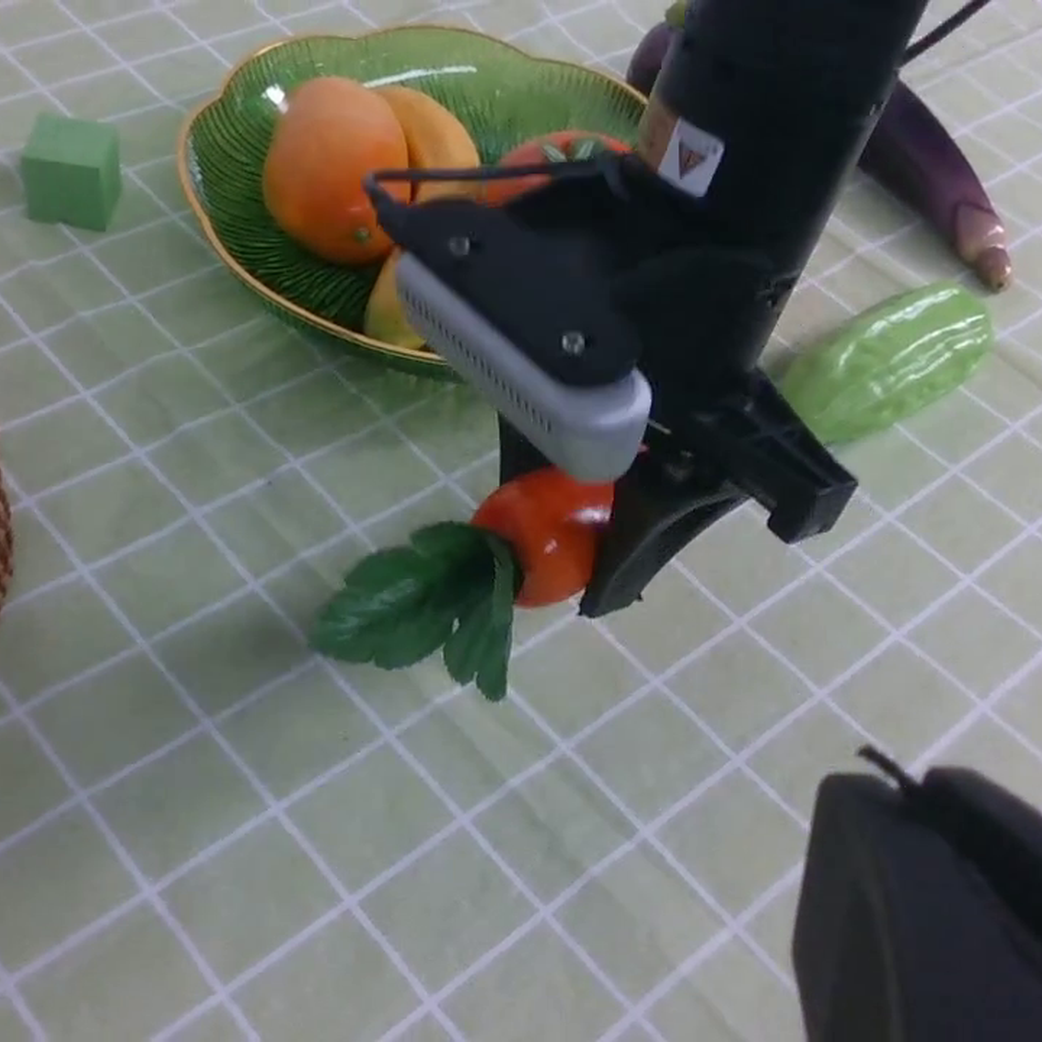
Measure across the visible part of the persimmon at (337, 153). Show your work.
True size ≈ 8.2 cm
Opposite edges: (319, 256), (350, 79)
Apparent size = √((350 − 319)² + (256 − 79)²) = 180 px
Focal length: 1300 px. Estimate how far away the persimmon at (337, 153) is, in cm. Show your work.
Distance = focal length × true size ÷ apparent size = 1300 × 8.2 ÷ 180 = 59.2 cm
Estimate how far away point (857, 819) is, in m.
0.104
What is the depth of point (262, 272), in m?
0.592
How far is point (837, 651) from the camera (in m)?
0.516
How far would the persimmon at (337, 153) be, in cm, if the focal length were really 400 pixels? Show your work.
Distance = focal length × true size ÷ apparent size = 400 × 8.2 ÷ 180 = 18.2 cm
